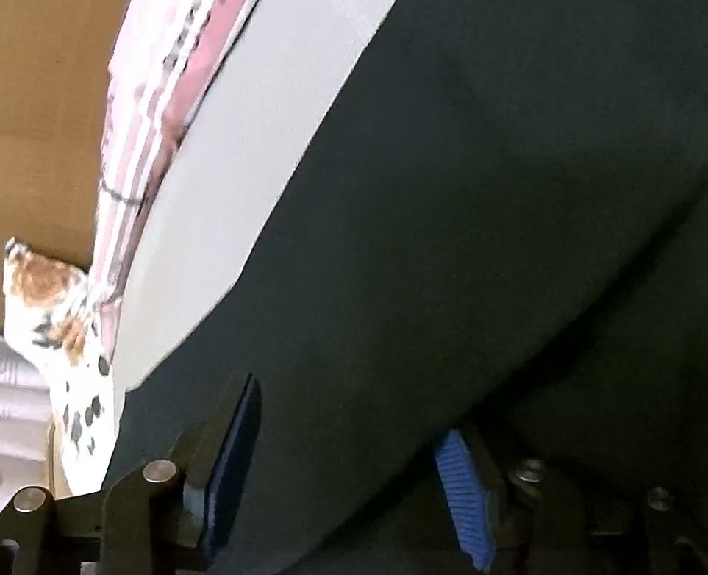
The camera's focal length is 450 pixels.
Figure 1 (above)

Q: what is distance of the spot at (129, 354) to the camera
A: ~56.0 cm
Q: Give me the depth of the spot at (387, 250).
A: ~13.6 cm
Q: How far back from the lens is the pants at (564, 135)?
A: ~9.5 cm
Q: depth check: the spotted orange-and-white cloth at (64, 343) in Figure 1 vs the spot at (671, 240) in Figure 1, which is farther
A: the spotted orange-and-white cloth at (64, 343) in Figure 1
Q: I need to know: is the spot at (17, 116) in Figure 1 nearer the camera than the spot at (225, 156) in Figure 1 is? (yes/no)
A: no
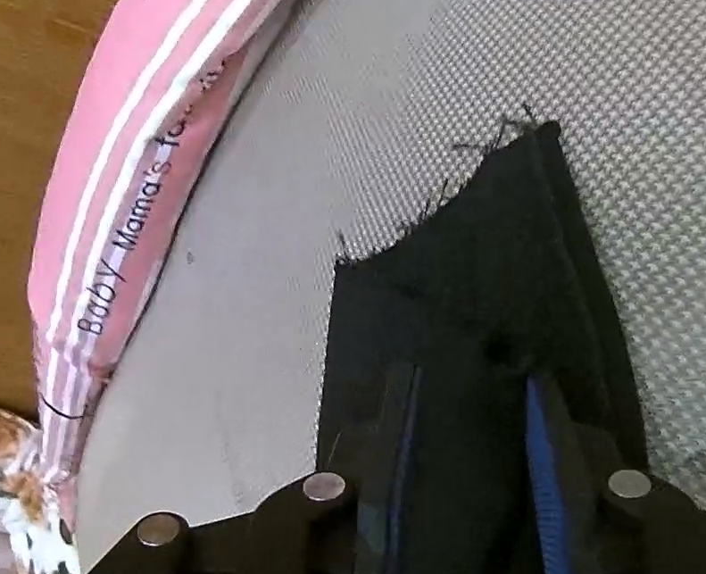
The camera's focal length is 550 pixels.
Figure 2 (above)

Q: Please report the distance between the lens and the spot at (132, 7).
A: ~29.3 cm
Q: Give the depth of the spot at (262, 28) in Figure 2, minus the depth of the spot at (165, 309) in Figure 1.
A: -11.4 cm
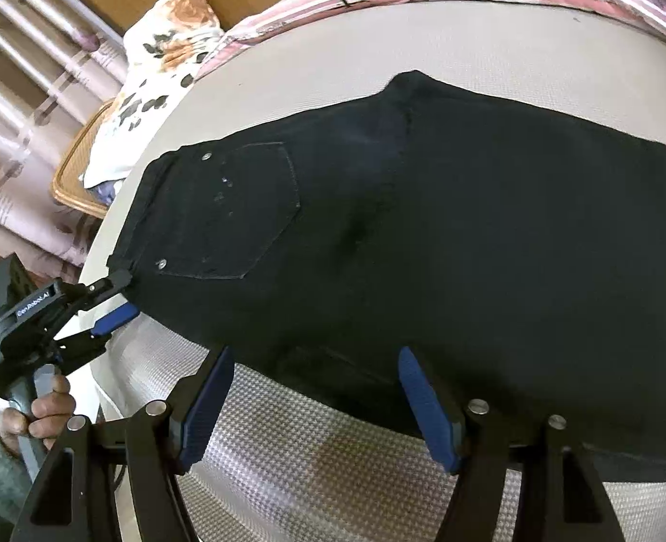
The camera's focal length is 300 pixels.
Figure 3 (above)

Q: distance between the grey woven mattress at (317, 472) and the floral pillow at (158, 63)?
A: ~97.0 cm
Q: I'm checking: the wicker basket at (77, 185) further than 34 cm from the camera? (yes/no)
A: yes
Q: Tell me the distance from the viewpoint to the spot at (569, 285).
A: ~11.2 cm
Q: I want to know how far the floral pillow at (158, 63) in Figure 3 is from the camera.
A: ~58.6 cm
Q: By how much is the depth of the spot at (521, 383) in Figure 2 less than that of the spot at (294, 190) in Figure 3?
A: 8.2 cm
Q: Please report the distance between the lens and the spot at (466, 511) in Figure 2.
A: ~13.3 cm
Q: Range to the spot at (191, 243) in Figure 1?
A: ~34.3 cm
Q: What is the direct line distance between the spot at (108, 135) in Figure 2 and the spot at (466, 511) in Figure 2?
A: ~30.3 cm
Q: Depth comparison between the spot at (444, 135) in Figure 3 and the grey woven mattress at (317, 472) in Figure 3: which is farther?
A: the spot at (444, 135) in Figure 3
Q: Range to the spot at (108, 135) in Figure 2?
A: ~31.9 cm
